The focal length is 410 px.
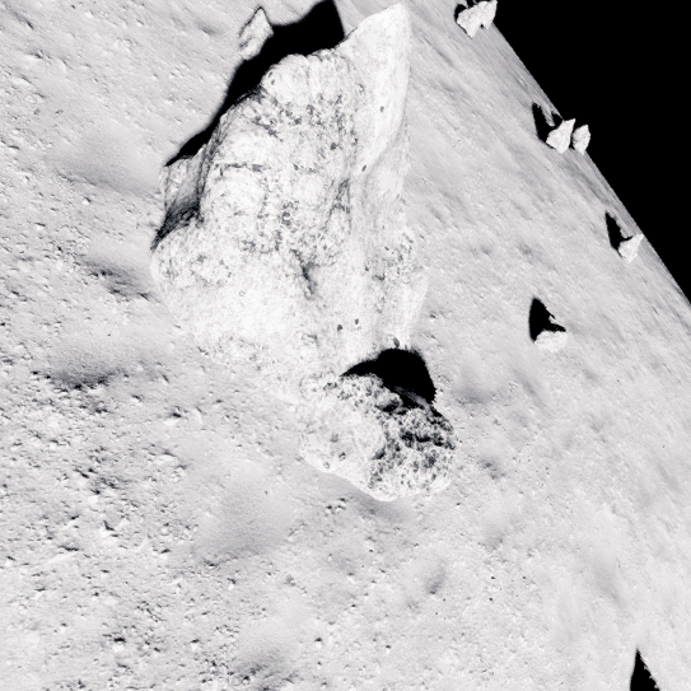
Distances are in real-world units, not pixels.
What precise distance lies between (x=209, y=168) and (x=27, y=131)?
2090 millimetres

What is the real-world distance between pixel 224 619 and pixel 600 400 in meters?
8.91

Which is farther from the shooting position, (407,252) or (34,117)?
(407,252)

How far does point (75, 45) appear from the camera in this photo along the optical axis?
470 cm

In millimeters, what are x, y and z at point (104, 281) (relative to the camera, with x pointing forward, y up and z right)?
(4050, 633, -2417)

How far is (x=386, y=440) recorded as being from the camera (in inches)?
190

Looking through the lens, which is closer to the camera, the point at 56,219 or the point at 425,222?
the point at 56,219

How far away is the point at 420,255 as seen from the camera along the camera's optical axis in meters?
7.11

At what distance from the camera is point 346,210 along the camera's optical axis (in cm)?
457

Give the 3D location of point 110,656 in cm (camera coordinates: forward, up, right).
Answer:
(313, -251, -190)

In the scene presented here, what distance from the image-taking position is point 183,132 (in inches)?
203

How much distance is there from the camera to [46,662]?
9.53 ft

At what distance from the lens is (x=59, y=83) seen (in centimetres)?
444

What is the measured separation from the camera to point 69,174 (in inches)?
165

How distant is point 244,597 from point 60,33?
6418 mm

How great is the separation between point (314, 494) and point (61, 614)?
249 cm

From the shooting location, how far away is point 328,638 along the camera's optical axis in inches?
167

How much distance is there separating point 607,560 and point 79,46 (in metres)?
11.4

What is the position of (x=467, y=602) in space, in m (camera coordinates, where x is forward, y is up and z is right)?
(5.47, -3.52, 1.66)

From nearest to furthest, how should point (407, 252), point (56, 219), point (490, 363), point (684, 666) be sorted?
point (56, 219)
point (407, 252)
point (490, 363)
point (684, 666)

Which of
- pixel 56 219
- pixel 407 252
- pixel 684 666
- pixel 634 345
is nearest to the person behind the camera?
pixel 56 219

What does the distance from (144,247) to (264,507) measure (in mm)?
3086

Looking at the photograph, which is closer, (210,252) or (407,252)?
(210,252)
